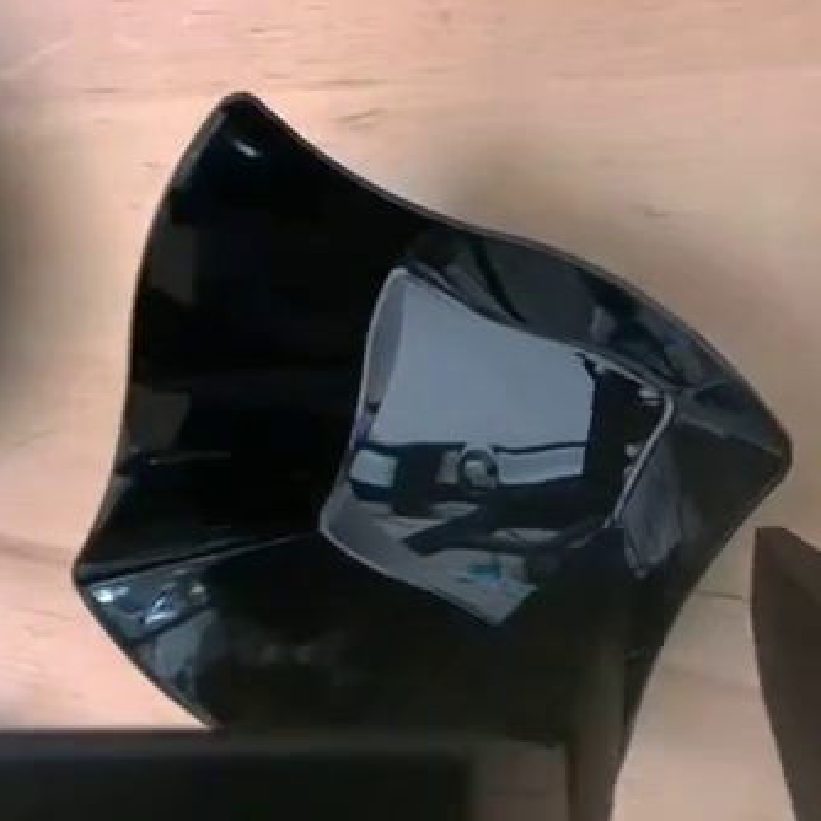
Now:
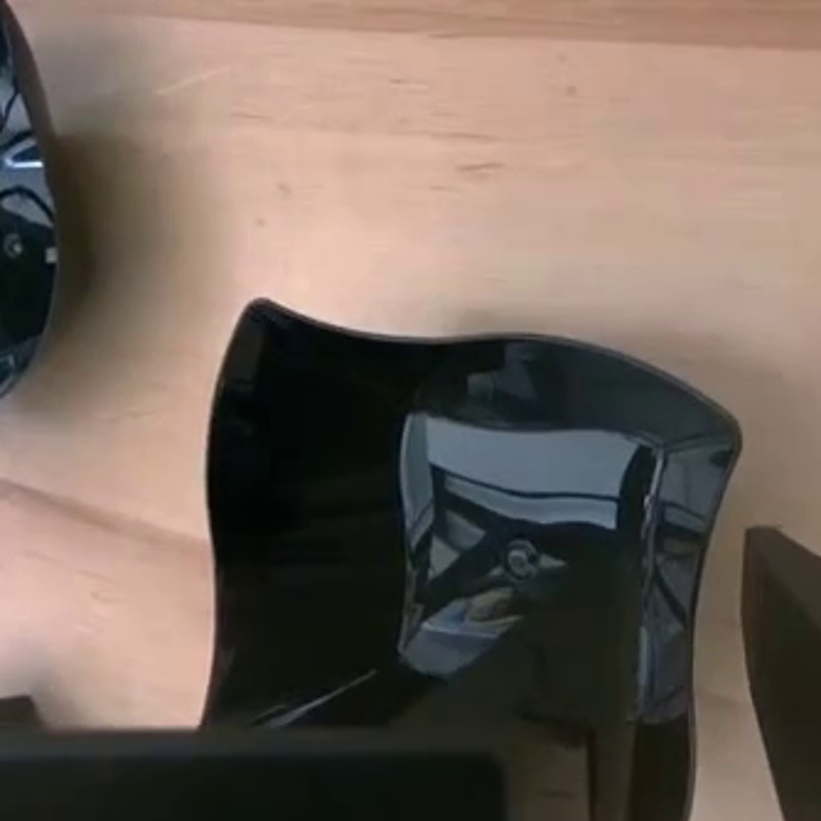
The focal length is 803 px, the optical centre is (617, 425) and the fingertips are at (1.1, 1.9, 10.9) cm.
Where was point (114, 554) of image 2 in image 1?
[46, 585]
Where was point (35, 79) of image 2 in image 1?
out of view
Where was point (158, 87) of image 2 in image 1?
out of view
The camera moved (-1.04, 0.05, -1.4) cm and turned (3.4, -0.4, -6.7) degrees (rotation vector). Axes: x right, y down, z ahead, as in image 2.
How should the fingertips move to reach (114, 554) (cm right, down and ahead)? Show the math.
In image 1: (46, 585)
Lens distortion: small
Without the rotation = (46, 585) rotated by (-3.4, 0.4, 6.7) degrees = (30, 566)
Disparity in x = 30 − 114 = -84 px
Pixels from centre = 30 − 617 = -587 px
Depth = (focal length × move right − pixels from centre × move ahead) ÷ disparity = (803 × (-1.04) − (-587) × (-1.4)) ÷ (-84) = (-835.12 − 821.8) ÷ (-84) = -1656.92 ÷ (-84) = 19.7 cm
Right of the camera = (x − centre x) × depth ÷ focal length = (114 − 617) × 19.7 ÷ 803 = -12.3 cm
Down from the camera = (y − centre y) × depth ÷ focal length = (554 − 425) × 19.7 ÷ 803 = 3.2 cm
Offset = (right, down, depth) − fingertips = (-12.3, 3.2, 19.7) − (1.1, 1.9, 10.9) = (-13.4, 1.3, 8.8) cm
Between the fingers? no
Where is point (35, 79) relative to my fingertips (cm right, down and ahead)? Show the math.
In image 1: out of view, so can't triangulate
Depth ≈ 16.4 cm
Right of the camera ≈ -12.0 cm
Down from the camera ≈ -7.2 cm
Offset = (right, down, depth) − fingertips = (-12.0, -7.2, 16.4) − (1.1, 1.9, 10.9) = (-13.1, -9.1, 5.5) cm
Between the fingers? no
